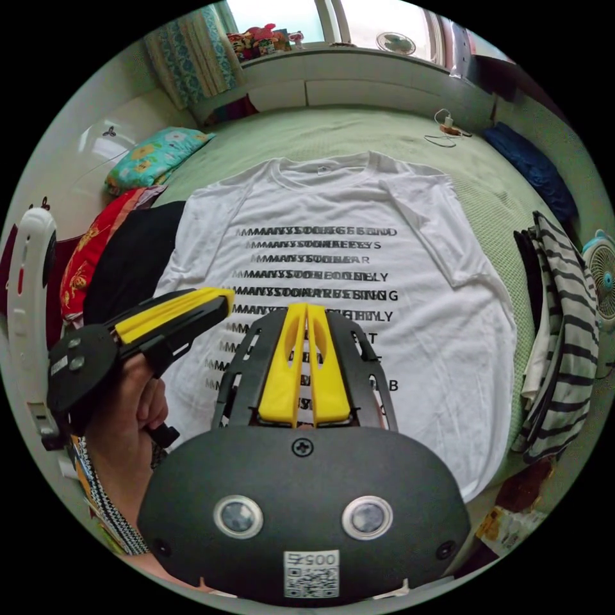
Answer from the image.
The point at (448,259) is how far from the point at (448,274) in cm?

2.6cm

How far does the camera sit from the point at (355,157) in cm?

31.7cm

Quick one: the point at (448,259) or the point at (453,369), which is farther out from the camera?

the point at (448,259)

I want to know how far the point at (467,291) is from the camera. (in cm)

20.4cm

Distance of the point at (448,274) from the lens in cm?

21.8cm

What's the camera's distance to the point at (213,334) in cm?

24.9cm

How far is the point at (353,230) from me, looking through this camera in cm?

27.1cm

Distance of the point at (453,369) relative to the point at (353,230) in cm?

25.4cm

